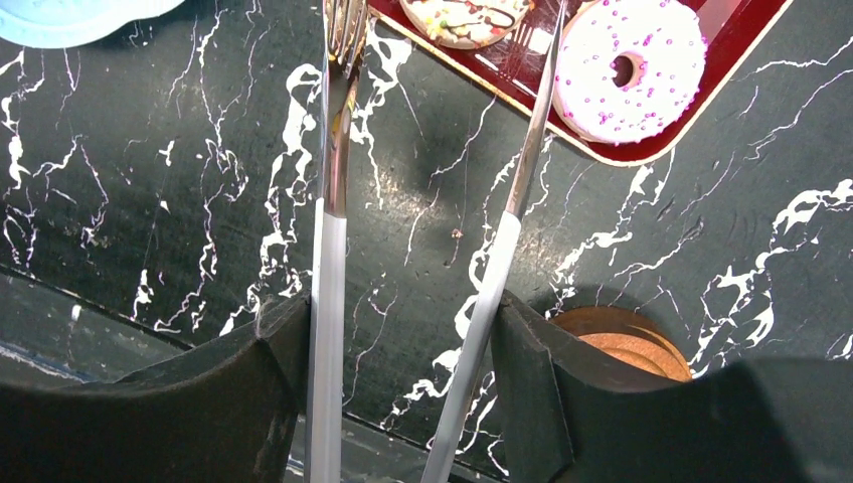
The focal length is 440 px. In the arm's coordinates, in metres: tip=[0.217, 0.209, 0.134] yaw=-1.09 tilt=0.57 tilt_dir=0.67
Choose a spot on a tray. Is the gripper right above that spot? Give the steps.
Tray: at (502, 65)
Spot straight below the gripper: (435, 212)
Error right in the image ≈ 0.036 m
Error up in the image ≈ 0.082 m
Image right, in the arm's axes = (cos(yaw), sin(yaw)) = (cos(-1.09), sin(-1.09)) = (0.462, -0.887)
Image up, in the arm's axes = (-sin(yaw), cos(yaw)) = (0.887, 0.462)
Move = error right * image right + error up * image up = 0.036 * (0.462, -0.887) + 0.082 * (0.887, 0.462) = (0.089, 0.006) m
New position = tip + move = (0.217, 0.209) + (0.089, 0.006) = (0.306, 0.215) m
Length of the move = sqrt(0.089^2 + 0.006^2) = 0.089 m
Lined up (within 0.02 m)? 0.089 >= 0.02, so no
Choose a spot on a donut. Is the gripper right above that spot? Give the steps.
Donut: at (641, 34)
Spot straight below the gripper: (435, 212)
Error right in the image ≈ 0.094 m
Error up in the image ≈ 0.092 m
Image right, in the arm's axes = (cos(yaw), sin(yaw)) = (cos(-1.09), sin(-1.09)) = (0.462, -0.887)
Image up, in the arm's axes = (-sin(yaw), cos(yaw)) = (0.887, 0.462)
Move = error right * image right + error up * image up = 0.094 * (0.462, -0.887) + 0.092 * (0.887, 0.462) = (0.125, -0.041) m
New position = tip + move = (0.217, 0.209) + (0.125, -0.041) = (0.342, 0.168) m
Length of the move = sqrt(0.125^2 + (-0.041)^2) = 0.132 m
Lined up (within 0.02 m)? 0.132 >= 0.02, so no
